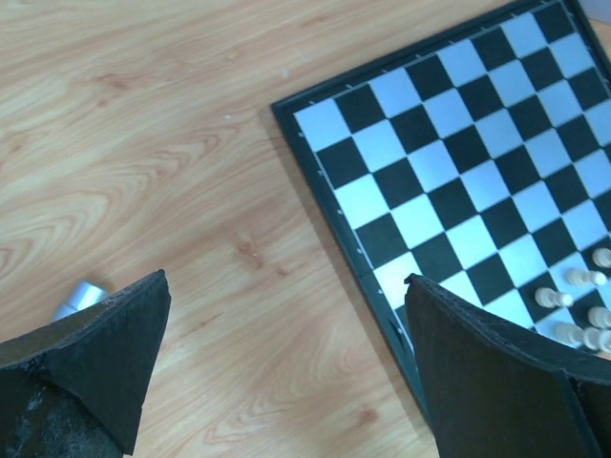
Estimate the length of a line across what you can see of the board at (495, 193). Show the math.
Real size ≈ 27.3 cm
Opposite edges: (420, 42), (558, 321)
Apparent size = √((558 - 420)² + (321 - 42)²) = 311 px
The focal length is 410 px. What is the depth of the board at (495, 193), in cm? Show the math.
Depth = focal length · real size / apparent size = 410 · 27.3 / 311 = 36.0 cm
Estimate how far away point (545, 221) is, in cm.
36.2
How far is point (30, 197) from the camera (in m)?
0.32
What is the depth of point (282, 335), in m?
0.34
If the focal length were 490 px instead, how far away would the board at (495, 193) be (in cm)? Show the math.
Depth = focal length · real size / apparent size = 490 · 27.3 / 311 = 43.0 cm
